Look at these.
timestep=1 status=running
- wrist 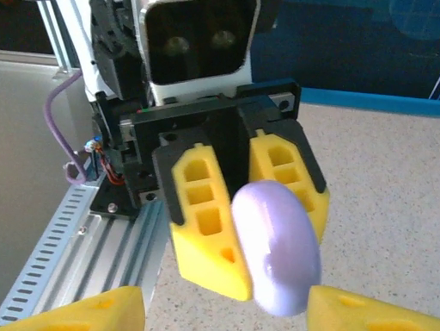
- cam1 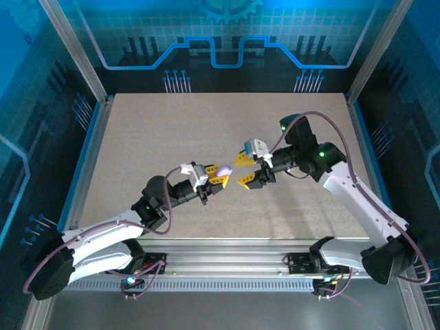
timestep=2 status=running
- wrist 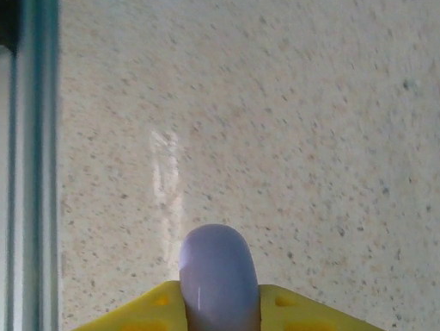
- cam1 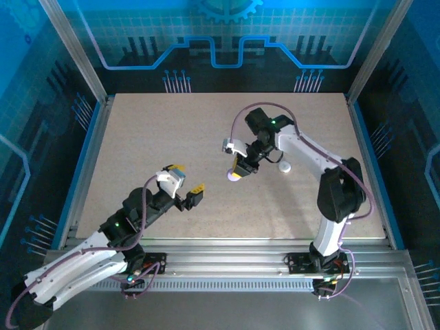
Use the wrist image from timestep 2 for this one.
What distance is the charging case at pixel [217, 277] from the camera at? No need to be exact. The charging case at pixel [217, 277] sits about 80 mm away.
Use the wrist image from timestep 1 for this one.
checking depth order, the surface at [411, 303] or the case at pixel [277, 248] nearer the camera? The nearer one is the case at pixel [277, 248].
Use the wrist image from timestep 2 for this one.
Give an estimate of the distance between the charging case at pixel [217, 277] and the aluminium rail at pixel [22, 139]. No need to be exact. They're about 305 mm apart.
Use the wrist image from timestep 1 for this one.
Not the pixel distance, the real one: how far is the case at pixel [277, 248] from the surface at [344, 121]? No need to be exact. Roughly 612 mm in a straight line.
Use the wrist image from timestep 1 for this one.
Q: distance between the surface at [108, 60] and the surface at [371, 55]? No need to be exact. Just about 603 mm.
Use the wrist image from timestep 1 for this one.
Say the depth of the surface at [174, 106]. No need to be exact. Approximately 168 mm.
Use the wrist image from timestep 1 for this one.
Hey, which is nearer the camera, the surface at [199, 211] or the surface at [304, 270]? The surface at [304, 270] is closest.
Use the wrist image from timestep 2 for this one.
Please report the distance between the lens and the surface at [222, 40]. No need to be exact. The surface at [222, 40] sits about 271 mm away.
